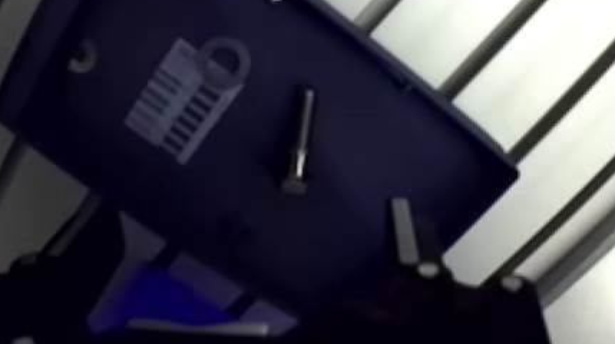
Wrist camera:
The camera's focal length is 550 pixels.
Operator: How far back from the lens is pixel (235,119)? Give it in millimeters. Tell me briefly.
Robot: About 246 mm.
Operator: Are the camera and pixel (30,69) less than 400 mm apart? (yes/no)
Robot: Yes
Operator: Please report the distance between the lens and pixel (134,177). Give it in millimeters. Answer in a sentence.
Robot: That's 255 mm.
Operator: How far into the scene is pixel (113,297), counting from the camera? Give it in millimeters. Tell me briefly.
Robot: Depth: 298 mm.
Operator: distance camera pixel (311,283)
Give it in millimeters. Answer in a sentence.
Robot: It's 284 mm away.
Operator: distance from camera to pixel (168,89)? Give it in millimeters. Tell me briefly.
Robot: Maybe 240 mm.
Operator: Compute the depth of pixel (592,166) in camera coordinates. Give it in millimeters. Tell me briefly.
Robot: 260 mm from the camera.
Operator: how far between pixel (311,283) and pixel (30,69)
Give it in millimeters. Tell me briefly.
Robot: Just about 174 mm.
